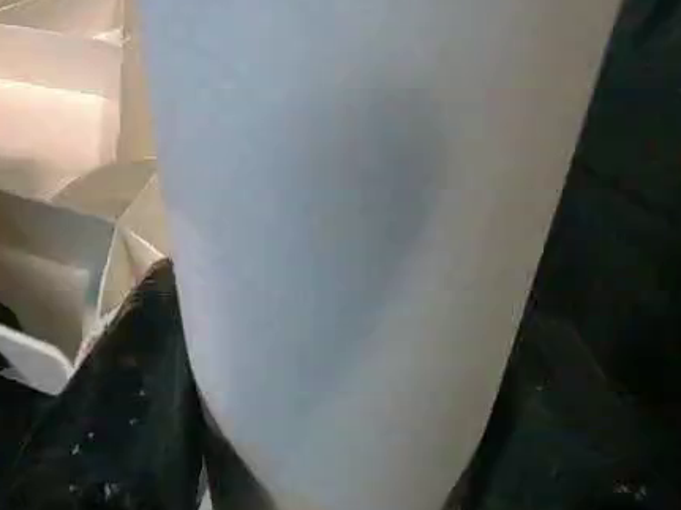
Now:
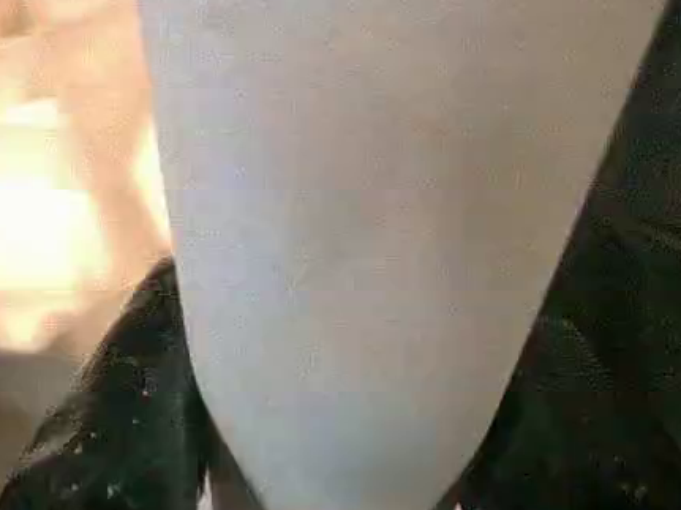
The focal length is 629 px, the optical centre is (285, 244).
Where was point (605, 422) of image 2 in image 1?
on the gripper
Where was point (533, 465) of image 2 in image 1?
on the gripper
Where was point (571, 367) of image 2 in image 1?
on the gripper
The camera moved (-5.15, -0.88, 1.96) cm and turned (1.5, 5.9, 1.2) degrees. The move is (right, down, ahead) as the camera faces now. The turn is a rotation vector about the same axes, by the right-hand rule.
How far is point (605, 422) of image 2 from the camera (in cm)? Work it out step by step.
Same point in image 1: it moves with the camera, so can't triangulate
Depth by eye ≈ 6.7 cm
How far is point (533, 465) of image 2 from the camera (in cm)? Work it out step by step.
Same point in image 1: it moves with the camera, so can't triangulate
Depth by eye ≈ 7.3 cm
